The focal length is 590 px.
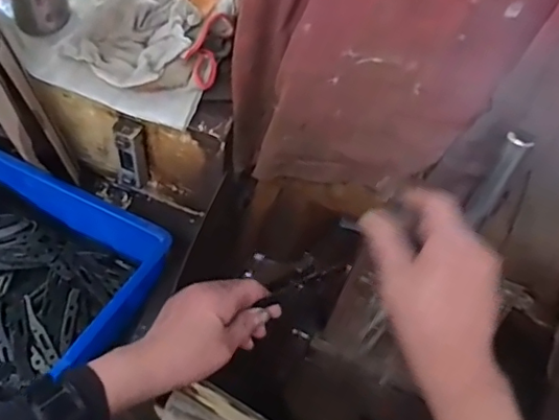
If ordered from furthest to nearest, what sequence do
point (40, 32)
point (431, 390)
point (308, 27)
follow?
point (40, 32), point (308, 27), point (431, 390)

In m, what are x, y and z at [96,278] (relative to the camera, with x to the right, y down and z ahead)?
(-0.243, 0.091, 0.752)

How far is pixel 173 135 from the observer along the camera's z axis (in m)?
0.669

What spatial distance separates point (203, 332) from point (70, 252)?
37.3 cm

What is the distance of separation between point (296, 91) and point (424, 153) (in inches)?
4.77

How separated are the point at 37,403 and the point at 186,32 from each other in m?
0.402

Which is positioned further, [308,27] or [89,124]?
[89,124]

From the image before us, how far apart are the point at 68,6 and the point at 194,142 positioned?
238 millimetres

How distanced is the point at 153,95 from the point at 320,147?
19.9 centimetres

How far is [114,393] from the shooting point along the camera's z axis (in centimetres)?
43.2

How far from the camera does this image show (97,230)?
0.715m

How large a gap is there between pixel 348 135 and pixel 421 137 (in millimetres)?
59

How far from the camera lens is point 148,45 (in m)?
0.620

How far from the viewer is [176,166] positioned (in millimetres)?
712

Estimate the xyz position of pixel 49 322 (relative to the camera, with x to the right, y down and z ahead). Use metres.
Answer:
(-0.296, 0.144, 0.717)

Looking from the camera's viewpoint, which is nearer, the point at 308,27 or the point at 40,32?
the point at 308,27

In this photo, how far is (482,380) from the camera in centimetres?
39.8

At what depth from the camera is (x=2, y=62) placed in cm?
57.7

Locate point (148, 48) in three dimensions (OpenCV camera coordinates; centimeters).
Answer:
(-14.1, -17.1, 61.7)

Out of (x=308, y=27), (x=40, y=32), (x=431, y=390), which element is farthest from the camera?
(x=40, y=32)

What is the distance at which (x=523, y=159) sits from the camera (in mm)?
514

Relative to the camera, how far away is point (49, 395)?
40.8cm
